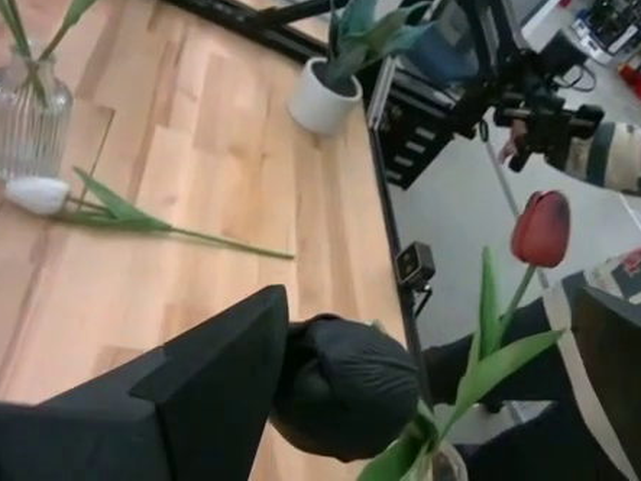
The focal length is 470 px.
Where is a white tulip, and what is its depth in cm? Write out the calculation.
Position in the image: (36, 193)
Endpoints: (36, 177), (36, 213)
Span in the image = 213 - 177 = 36 px
Physical span ~ 3.2 cm
Distance from the camera = focal length * physical span / span in the image = 470 * 3.2 / 36 = 41.8 cm
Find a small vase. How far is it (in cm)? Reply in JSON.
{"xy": [28, 106], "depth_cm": 38.5}
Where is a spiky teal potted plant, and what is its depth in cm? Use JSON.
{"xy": [368, 38], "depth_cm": 60.9}
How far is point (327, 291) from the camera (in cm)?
54.8
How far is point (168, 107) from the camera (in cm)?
57.4
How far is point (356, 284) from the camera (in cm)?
57.9
